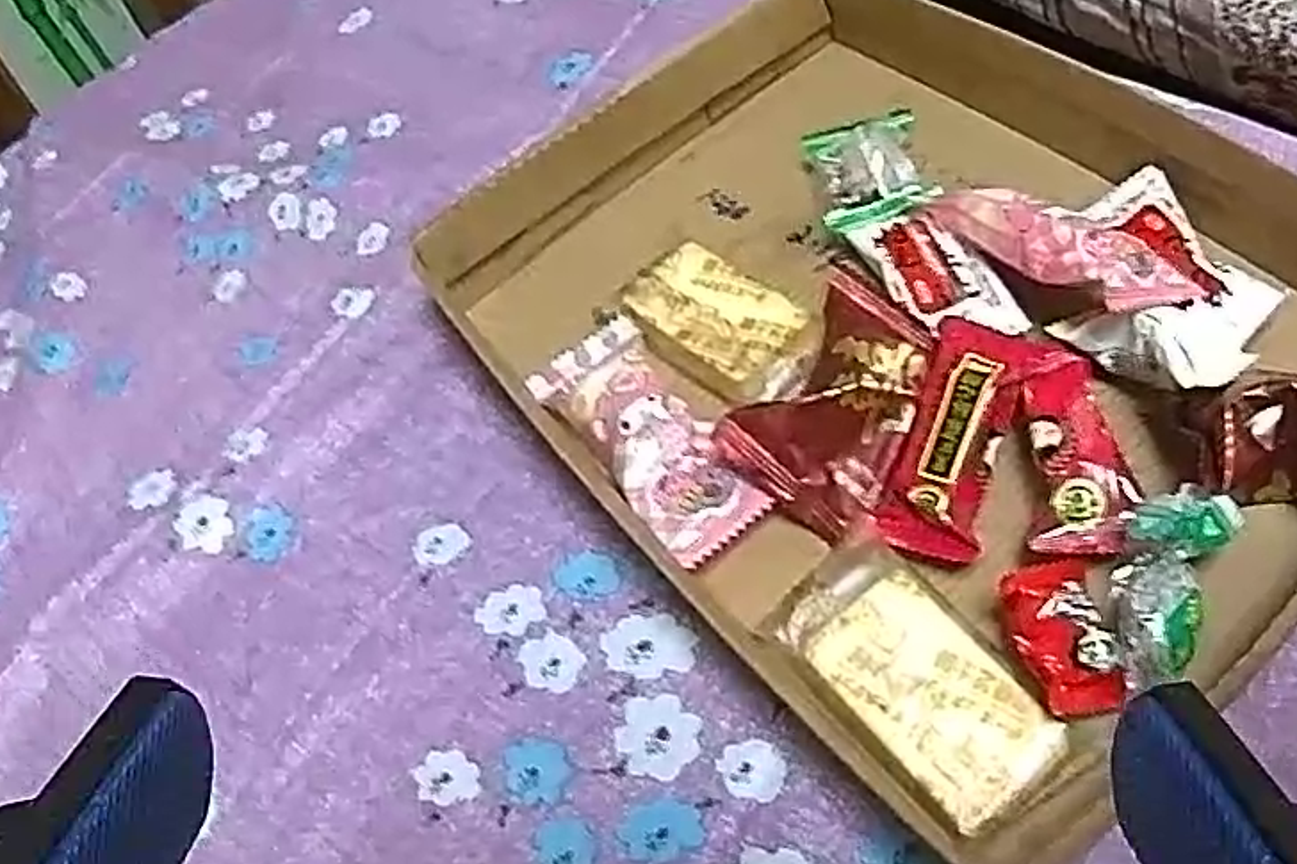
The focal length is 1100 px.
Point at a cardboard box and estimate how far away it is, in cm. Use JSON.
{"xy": [533, 253], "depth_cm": 42.5}
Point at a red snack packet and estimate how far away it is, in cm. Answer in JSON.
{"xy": [1087, 478], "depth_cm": 26.8}
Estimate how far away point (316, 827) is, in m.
0.291
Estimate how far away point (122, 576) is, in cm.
37.5
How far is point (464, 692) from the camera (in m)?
0.310
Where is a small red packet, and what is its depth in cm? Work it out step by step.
Location: (929, 503)
Edge pixels: (917, 558), (993, 331)
Span in pixels = √((993 − 917)² + (558 − 331)²) = 239 px
True span ≈ 6.6 cm
Depth = focal length × true span / span in pixels = 1100 × 6.6 / 239 = 30.4 cm
